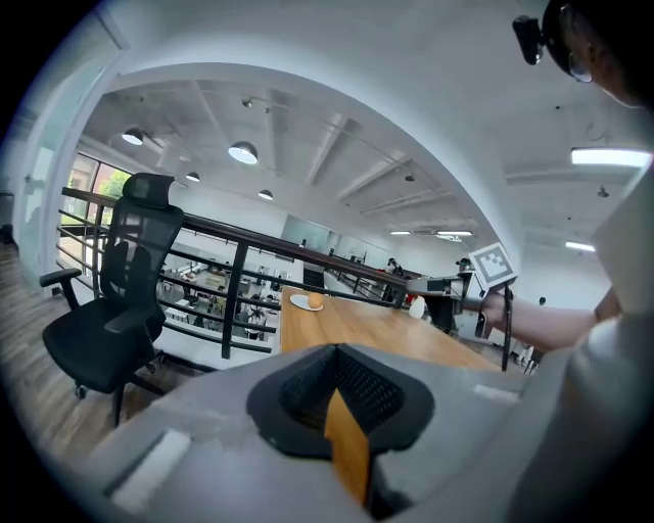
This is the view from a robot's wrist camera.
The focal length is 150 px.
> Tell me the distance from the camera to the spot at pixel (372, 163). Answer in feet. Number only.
11.7
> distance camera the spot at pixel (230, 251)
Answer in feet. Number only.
17.6
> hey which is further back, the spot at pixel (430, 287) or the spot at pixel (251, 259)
spot at pixel (251, 259)
